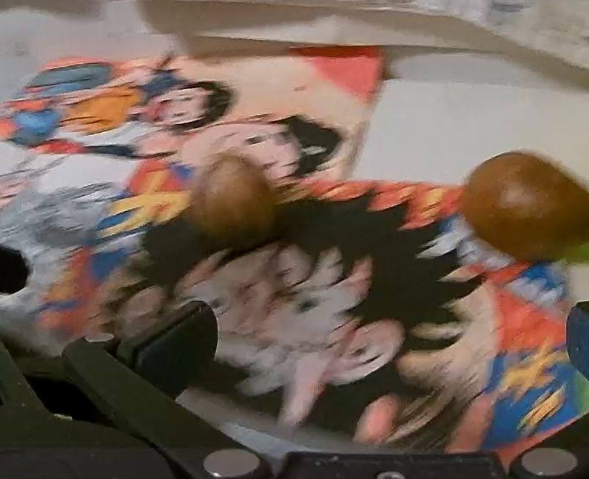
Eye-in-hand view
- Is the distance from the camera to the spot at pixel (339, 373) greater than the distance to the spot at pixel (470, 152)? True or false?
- False
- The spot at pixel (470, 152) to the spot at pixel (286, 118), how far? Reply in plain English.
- The spot at pixel (470, 152) and the spot at pixel (286, 118) are 5.5 in apart.
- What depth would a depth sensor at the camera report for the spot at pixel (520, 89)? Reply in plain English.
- From where the picture was taken, the spot at pixel (520, 89) is about 15.3 in away.
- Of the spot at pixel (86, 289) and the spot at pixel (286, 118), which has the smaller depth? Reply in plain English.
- Checking the spot at pixel (86, 289) against the spot at pixel (286, 118), the one with less depth is the spot at pixel (86, 289).
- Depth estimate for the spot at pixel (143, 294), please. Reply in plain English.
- In this image, the depth of the spot at pixel (143, 294) is roughly 10.8 in.
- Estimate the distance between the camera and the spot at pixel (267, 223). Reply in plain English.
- The camera depth at the spot at pixel (267, 223) is 11.0 in.
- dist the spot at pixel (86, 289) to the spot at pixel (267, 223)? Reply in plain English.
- The 3D distance between the spot at pixel (86, 289) and the spot at pixel (267, 223) comes to 4.2 in.
